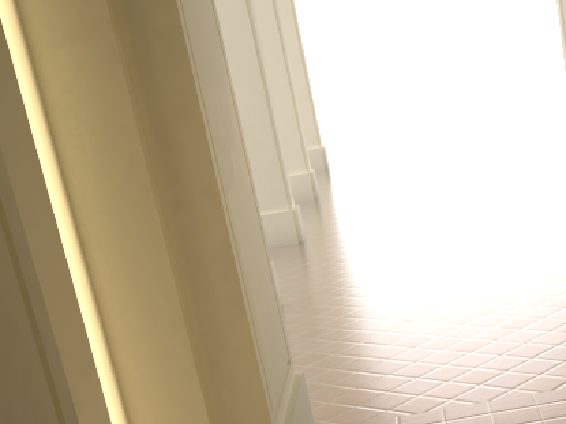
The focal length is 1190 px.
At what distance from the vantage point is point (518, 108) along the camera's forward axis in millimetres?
28276

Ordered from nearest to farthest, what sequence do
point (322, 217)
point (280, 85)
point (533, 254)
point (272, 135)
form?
point (533, 254)
point (272, 135)
point (322, 217)
point (280, 85)

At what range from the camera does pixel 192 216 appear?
614 centimetres

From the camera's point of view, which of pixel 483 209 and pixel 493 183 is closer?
pixel 483 209

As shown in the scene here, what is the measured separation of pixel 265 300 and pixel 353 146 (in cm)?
1958

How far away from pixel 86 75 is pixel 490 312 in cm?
496

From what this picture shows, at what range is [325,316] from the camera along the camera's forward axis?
1099cm

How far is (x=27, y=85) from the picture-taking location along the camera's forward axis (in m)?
5.84

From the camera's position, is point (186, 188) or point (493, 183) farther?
point (493, 183)

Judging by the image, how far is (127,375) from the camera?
20.3 feet

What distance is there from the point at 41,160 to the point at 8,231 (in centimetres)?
292

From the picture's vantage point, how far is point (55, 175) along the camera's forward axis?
594cm

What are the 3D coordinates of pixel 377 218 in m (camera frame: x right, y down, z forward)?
(1.24, 0.08, 16.06)

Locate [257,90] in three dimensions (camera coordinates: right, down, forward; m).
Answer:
(-0.28, -1.42, 15.08)

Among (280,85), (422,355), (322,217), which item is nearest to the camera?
(422,355)

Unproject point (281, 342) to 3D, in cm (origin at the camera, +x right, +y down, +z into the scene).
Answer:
(-1, 79, 732)

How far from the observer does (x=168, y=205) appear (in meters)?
6.15

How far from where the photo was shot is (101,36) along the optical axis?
5951 millimetres

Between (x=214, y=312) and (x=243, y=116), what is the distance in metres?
9.08

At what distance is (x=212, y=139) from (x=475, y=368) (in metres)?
3.14

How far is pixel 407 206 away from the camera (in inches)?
655

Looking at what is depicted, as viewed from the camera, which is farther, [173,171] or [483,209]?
[483,209]

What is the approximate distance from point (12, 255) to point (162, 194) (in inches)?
127
